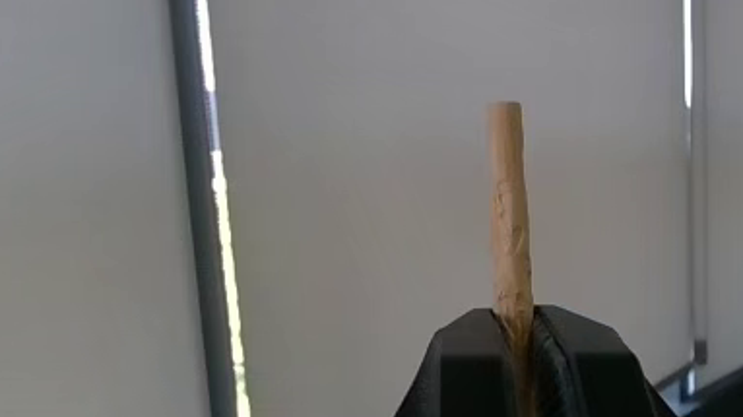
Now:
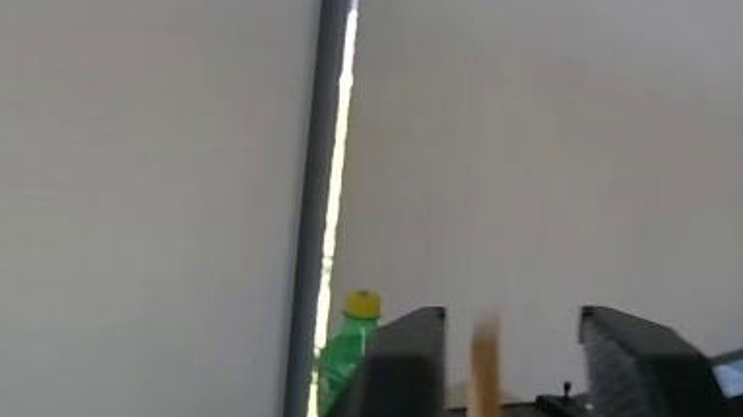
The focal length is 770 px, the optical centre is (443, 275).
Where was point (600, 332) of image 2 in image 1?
on the gripper
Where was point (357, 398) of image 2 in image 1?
on the gripper
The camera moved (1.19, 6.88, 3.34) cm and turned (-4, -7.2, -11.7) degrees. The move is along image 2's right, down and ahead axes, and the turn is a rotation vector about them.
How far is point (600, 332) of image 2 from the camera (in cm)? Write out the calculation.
In image 1: it moves with the camera, so can't triangulate
Depth by eye: about 9.2 cm
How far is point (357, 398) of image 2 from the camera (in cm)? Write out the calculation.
In image 1: it moves with the camera, so can't triangulate
Depth by eye: about 7.4 cm
